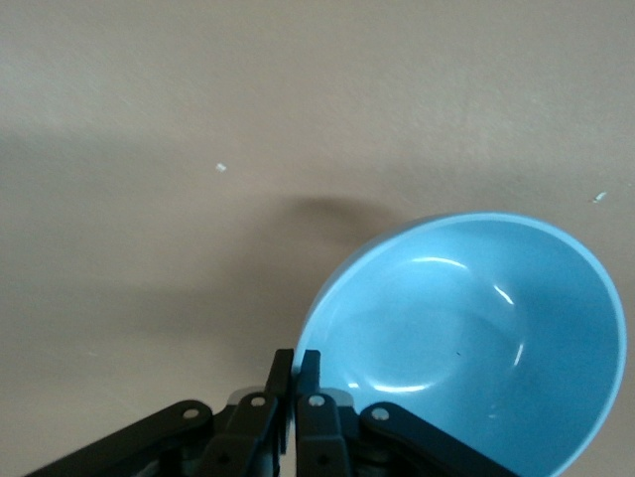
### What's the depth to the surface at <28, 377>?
224 millimeters or so.

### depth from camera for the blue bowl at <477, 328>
Around 183 millimeters.

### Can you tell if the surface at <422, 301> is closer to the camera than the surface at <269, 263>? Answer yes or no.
Yes.

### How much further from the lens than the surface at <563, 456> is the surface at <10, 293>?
The surface at <10, 293> is 57 millimeters farther back.

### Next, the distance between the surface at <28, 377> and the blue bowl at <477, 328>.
Straight line: 253 millimeters.

